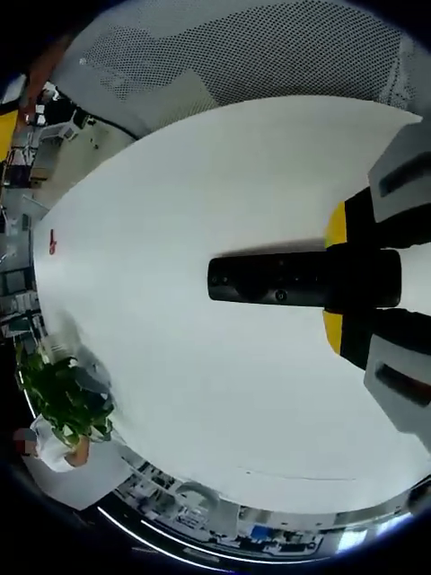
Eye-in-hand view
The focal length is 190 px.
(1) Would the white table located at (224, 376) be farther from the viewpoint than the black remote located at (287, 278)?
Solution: yes
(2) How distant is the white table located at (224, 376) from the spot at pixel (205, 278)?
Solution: 11.7cm
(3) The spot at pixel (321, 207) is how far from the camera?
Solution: 13.3cm
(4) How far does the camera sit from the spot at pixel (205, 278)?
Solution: 18.8cm
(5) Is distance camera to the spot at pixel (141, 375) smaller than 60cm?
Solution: yes
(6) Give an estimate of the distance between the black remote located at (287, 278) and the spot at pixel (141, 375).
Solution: 30.6cm
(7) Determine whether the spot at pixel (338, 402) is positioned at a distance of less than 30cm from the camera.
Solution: yes
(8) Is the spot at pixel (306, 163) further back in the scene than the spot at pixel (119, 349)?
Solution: no
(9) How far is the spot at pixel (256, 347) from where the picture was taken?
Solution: 17.7cm
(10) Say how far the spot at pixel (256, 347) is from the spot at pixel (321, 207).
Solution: 14.1cm
